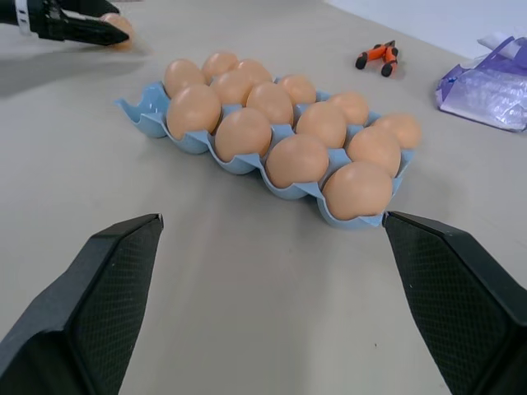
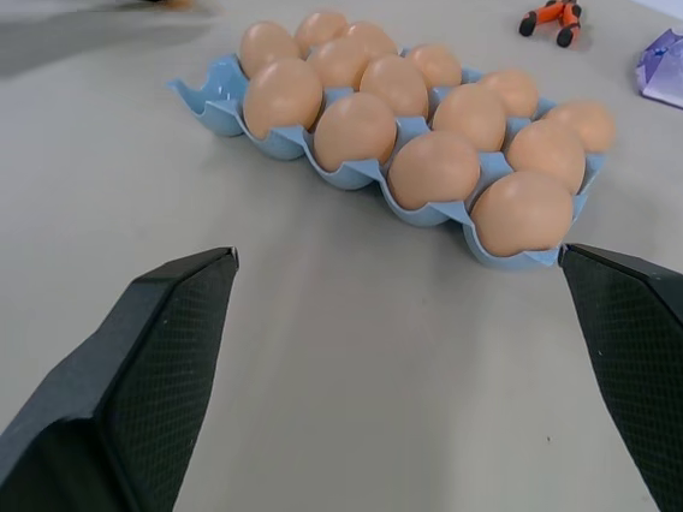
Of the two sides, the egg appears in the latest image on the right.
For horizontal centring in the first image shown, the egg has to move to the left.
